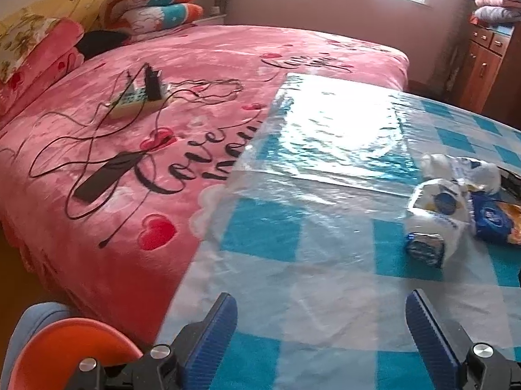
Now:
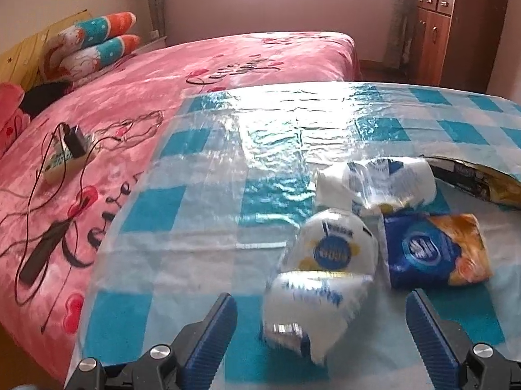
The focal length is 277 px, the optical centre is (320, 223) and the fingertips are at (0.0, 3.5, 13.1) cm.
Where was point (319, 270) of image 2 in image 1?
[436, 212]
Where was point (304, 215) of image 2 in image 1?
[415, 181]
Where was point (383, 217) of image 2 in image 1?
[469, 193]
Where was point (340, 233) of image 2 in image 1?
[449, 193]
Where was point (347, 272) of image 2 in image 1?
[453, 217]
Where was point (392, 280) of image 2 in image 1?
[476, 231]
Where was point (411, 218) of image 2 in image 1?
[484, 198]
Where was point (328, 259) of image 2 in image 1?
[441, 206]
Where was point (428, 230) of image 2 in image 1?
[494, 208]
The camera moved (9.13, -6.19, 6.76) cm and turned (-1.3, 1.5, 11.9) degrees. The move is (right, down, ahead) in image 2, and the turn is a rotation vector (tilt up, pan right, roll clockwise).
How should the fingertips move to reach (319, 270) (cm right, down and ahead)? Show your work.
Same point in image 1: (436, 212)
Lens distortion: too large to triangulate
Depth by eye ≈ 15.9 cm
Right of the camera = (x - centre x) · depth / focal length = (319 - 320) · 15.9 / 277 = -0.1 cm
Down from the camera = (y - centre y) · depth / focal length = (270 - 223) · 15.9 / 277 = 2.7 cm
From the fingertips = (right, down, depth) - fingertips = (-0.1, 2.7, 15.9) - (0.0, 3.5, 13.1) = (-0.1, -0.8, 2.8) cm
Between the fingers? no
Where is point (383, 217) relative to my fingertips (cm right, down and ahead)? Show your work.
Same point in image 1: (469, 193)
Lens distortion: too large to triangulate
Depth by eye ≈ 18.7 cm
Right of the camera = (x - centre x) · depth / focal length = (383 - 320) · 18.7 / 277 = 4.3 cm
Down from the camera = (y - centre y) · depth / focal length = (217 - 223) · 18.7 / 277 = -0.4 cm
From the fingertips = (right, down, depth) - fingertips = (4.3, -0.4, 18.7) - (0.0, 3.5, 13.1) = (4.3, -3.9, 5.6) cm
Between the fingers? no
